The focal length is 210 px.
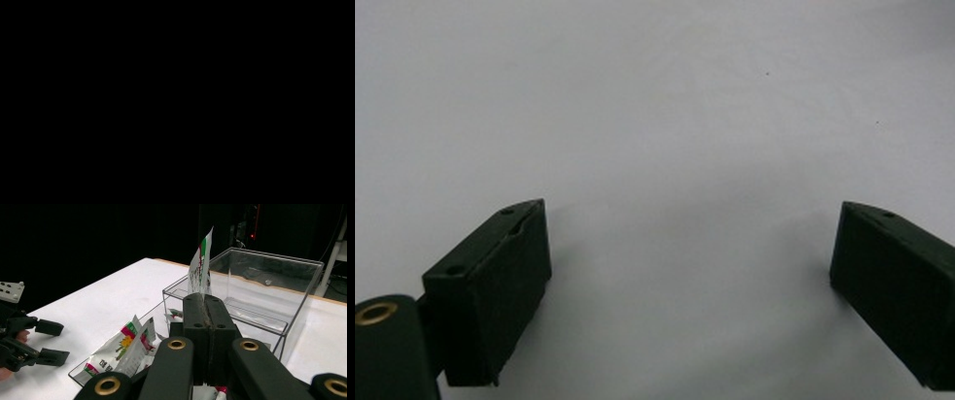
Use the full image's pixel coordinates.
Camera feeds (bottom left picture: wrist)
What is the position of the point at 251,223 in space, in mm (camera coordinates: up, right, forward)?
(715, 719, 1899)

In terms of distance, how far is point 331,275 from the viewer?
1.798 metres

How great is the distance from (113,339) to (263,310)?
29.8 centimetres

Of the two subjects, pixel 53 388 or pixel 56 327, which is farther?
pixel 56 327

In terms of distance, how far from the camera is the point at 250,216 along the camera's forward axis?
73.24 inches

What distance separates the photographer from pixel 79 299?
502mm

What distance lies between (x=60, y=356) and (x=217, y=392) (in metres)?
0.250

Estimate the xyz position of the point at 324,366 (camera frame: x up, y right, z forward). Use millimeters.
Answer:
(-89, 208, 280)

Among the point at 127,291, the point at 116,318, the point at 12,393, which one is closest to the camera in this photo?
the point at 12,393

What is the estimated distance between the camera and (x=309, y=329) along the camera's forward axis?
1.122ft

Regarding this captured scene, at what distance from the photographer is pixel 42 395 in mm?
288

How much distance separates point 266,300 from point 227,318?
0.335 m

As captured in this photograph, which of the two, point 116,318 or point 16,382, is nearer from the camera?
point 16,382

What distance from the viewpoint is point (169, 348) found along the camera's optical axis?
0.070 metres

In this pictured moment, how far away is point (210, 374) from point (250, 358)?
23 millimetres

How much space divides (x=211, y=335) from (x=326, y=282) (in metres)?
1.887

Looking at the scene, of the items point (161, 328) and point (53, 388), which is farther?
point (53, 388)

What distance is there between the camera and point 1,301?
284mm

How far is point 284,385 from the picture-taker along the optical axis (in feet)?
0.173

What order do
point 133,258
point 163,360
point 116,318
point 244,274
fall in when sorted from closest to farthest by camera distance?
point 163,360
point 244,274
point 116,318
point 133,258

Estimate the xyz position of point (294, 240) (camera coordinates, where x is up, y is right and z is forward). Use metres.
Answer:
(0.432, 0.843, 1.437)

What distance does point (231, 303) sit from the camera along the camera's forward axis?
428 mm

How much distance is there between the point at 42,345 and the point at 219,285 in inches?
13.35
